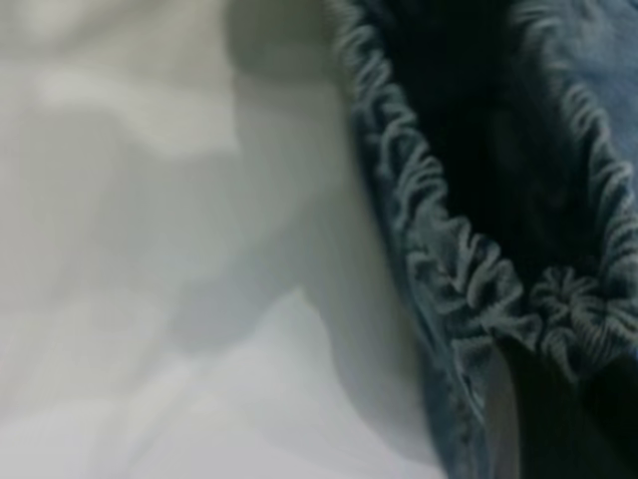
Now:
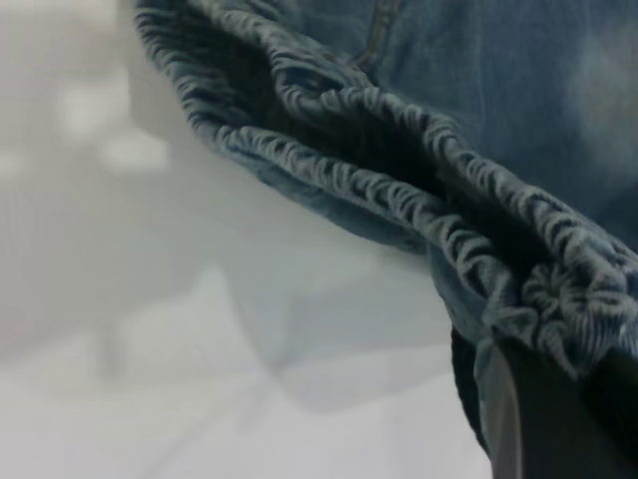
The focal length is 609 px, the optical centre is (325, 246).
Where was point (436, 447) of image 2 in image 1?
hidden
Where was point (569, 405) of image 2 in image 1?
on the gripper
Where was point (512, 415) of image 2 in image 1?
on the gripper
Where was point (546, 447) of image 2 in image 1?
on the gripper
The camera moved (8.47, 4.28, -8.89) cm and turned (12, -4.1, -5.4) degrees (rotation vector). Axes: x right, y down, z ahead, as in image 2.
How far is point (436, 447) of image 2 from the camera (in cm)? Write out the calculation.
Match in image 1: hidden, so can't triangulate
Estimated depth ≈ 36.8 cm
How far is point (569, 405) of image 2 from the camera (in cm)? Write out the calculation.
Match in image 1: it moves with the camera, so can't triangulate
Estimated depth ≈ 9.9 cm
